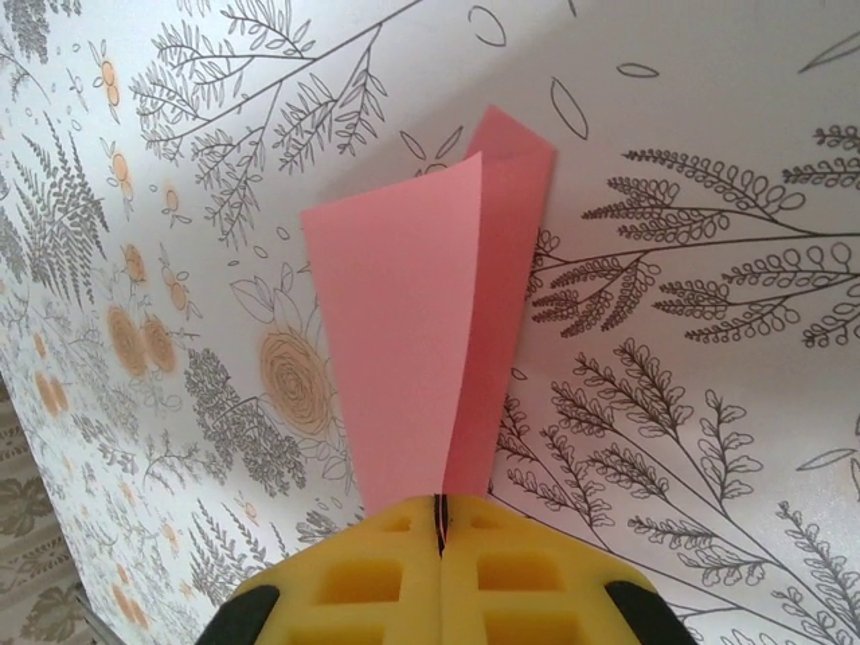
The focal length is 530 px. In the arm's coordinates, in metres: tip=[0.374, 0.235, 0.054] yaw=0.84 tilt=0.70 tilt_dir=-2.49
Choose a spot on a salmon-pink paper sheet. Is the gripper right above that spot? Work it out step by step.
Salmon-pink paper sheet: pixel (422, 258)
Going straight down, the gripper lands at: (550, 428)
Error right in the picture ≈ -0.035 m
Error up in the picture ≈ 0.037 m
Picture right, in the arm's axes = (cos(yaw), sin(yaw)) = (cos(0.84), sin(0.84)) = (0.667, 0.745)
Picture up, in the arm's axes = (-sin(yaw), cos(yaw)) = (-0.745, 0.667)
Move = error right · picture right + error up · picture up = -0.035 · (0.667, 0.745) + 0.037 · (-0.745, 0.667) = (-0.051, -0.001) m
New position = tip + move = (0.374, 0.235) + (-0.051, -0.001) = (0.323, 0.234) m
Length of the move = √((-0.051)² + (-0.001)²) = 0.051 m
Lined up (within 0.02 m)? 0.051 ≥ 0.02, so no
